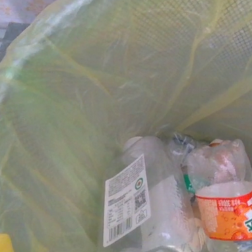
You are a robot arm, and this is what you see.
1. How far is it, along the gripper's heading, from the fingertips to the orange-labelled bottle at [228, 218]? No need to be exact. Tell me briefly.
5 in more.
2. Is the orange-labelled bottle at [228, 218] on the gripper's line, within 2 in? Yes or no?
no
